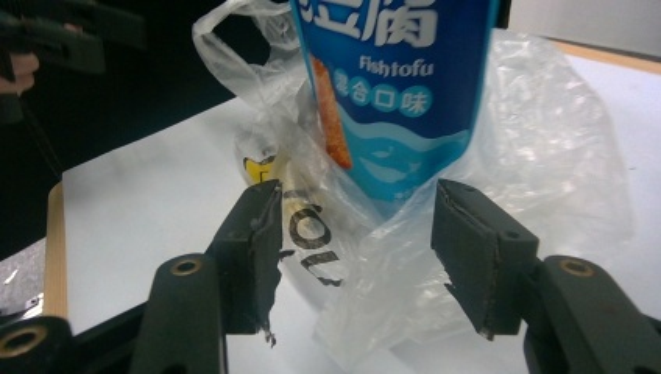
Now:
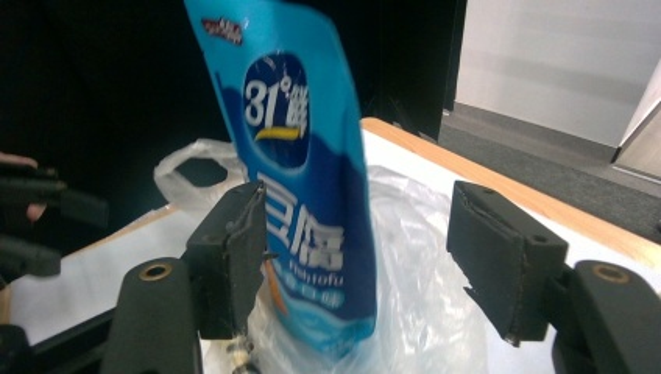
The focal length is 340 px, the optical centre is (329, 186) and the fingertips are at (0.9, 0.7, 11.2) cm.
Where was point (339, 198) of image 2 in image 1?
out of view
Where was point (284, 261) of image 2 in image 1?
[352, 62]
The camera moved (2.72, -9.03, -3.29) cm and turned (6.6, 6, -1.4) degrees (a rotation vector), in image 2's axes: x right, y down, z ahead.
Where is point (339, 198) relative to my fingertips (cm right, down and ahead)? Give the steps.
Same point in image 1: out of view, so can't triangulate
Depth ≈ 17.8 cm
Right of the camera = (x − centre x) × depth / focal length = (339 − 329) × 17.8 / 340 = 0.5 cm
Down from the camera = (y − centre y) × depth / focal length = (198 − 186) × 17.8 / 340 = 0.6 cm
Offset = (right, down, depth) − fingertips = (0.5, 0.6, 17.8) − (0.9, 0.7, 11.2) = (-0.4, -0.1, 6.6) cm
Between the fingers? no
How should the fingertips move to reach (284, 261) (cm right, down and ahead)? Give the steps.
Same point in image 1: (352, 62)
Lens distortion: small
Corrected for the turn = (352, 62) rotated by (-6.6, -6, 1.4) degrees = (319, 105)
Parallax in y = 105 − 261 = -156 px
Pixels from centre = 105 − 186 = -81 px
Depth = (focal length × move down − pixels from centre × move ahead) / parallax = (340 × (-9.03) − (-81) × (-3.29)) / (-156) = (-3070.2 − 266.49) / (-156) = -3336.69 / (-156) = 21.4 cm
Right of the camera = (x − centre x) × depth / focal length = (284 − 329) × 21.4 / 340 = -2.8 cm
Down from the camera = (y − centre y) × depth / focal length = (261 − 186) × 21.4 / 340 = 4.7 cm
Offset = (right, down, depth) − fingertips = (-2.8, 4.7, 21.4) − (0.9, 0.7, 11.2) = (-3.7, 4.0, 10.2) cm
Between the fingers? no
